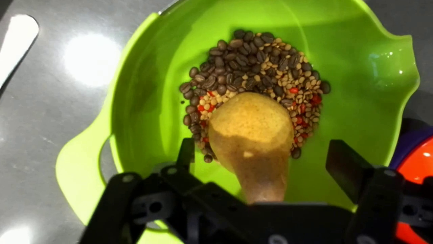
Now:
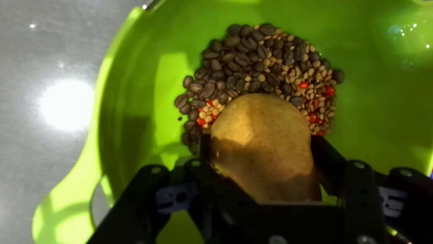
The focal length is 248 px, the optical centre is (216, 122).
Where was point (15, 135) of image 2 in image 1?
[53, 68]
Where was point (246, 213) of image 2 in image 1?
on the gripper
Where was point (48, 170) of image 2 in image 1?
[69, 105]
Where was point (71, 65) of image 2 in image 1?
[114, 27]
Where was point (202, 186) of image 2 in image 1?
on the gripper
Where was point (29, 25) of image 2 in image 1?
out of view
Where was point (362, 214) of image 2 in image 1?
on the gripper
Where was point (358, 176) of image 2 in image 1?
on the gripper
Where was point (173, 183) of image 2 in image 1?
on the gripper
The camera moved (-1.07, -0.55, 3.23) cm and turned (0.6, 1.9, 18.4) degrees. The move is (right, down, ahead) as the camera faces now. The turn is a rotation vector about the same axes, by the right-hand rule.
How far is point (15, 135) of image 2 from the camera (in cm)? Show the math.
Match in image 1: (53, 68)
Lens distortion: small
Without the rotation = (53, 68) rotated by (-0.6, -1.9, -18.4) degrees = (33, 126)
Shift in x = 33 - 15 = 18 px
Pixels from centre = 33 - 216 = -183 px
Depth = (focal length · move right - pixels from centre · move ahead) / shift = (248 · (-1.07) - (-183) · 3.23) / 18 = (-265.36 - (-591.09)) / 18 = 325.73 / 18 = 18.1 cm
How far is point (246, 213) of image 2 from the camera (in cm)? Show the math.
Match in image 1: it moves with the camera, so can't triangulate
Depth ≈ 8.1 cm
